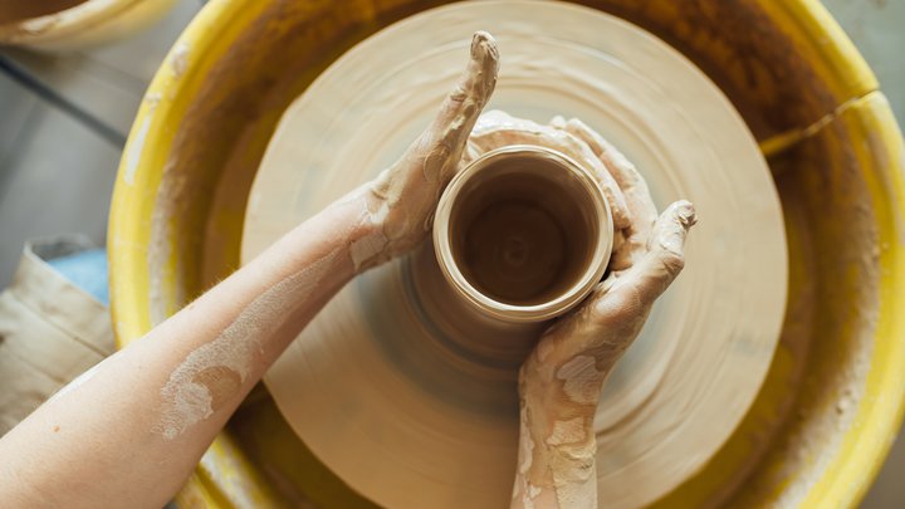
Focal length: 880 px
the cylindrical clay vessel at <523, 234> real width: 3.8 in.
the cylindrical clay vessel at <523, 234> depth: 20.0 in.
